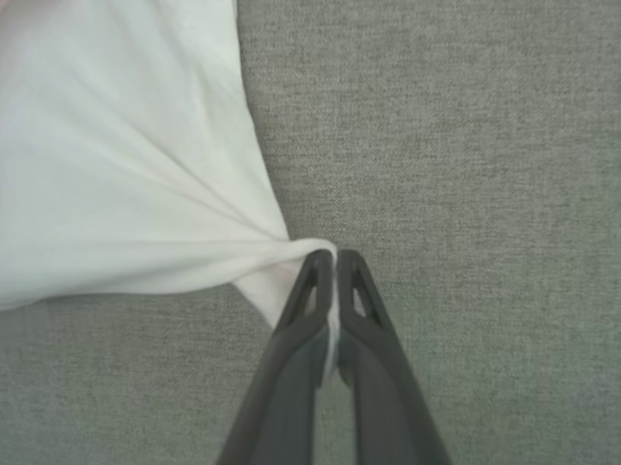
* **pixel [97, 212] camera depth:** 5.3 inches
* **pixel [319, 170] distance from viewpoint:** 5.1 inches
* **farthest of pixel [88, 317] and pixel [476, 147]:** pixel [88, 317]
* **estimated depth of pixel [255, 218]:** 5.1 inches
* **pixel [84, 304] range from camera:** 5.9 inches
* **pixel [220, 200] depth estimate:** 5.1 inches
